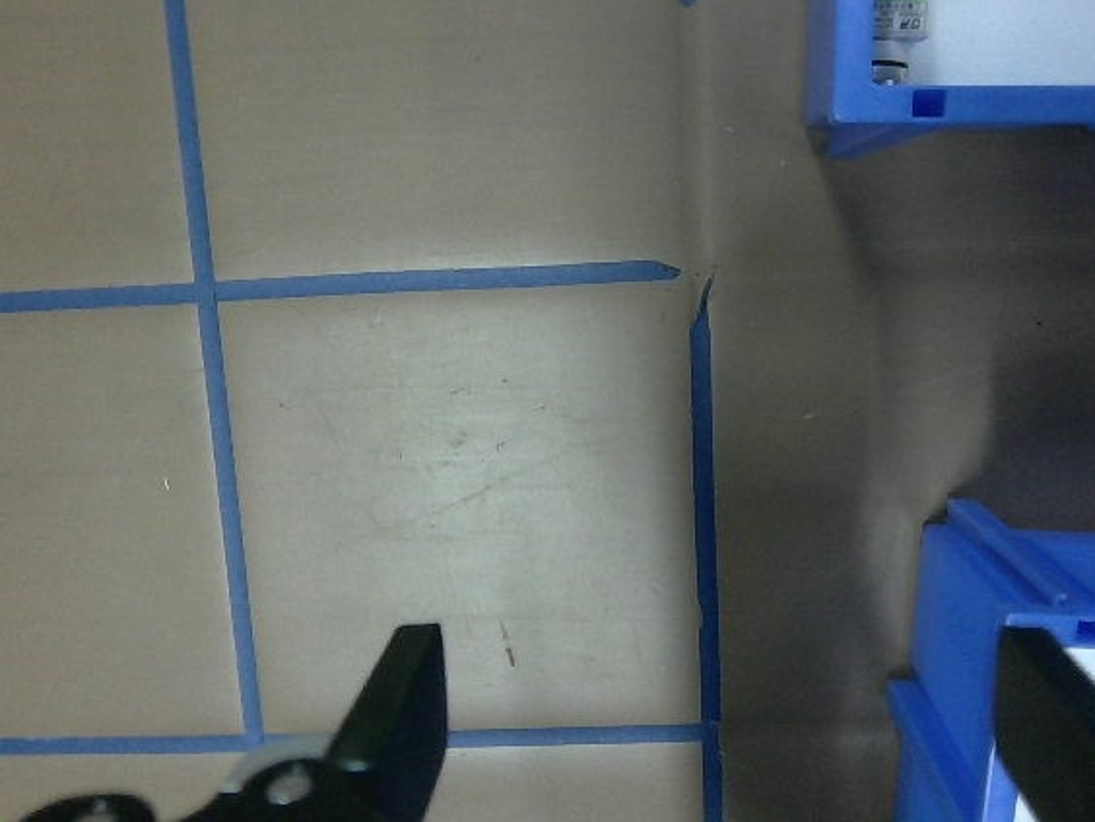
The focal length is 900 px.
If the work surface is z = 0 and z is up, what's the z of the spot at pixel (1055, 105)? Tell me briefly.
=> Measured up from the work surface, the spot at pixel (1055, 105) is at 118 millimeters.
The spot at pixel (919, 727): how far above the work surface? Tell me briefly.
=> Measured up from the work surface, the spot at pixel (919, 727) is at 48 millimeters.
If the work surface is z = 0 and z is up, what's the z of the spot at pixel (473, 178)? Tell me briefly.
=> Relative to the work surface, the height of the spot at pixel (473, 178) is 0 millimeters.
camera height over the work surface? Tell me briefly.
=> The camera is 435 millimeters above the work surface.
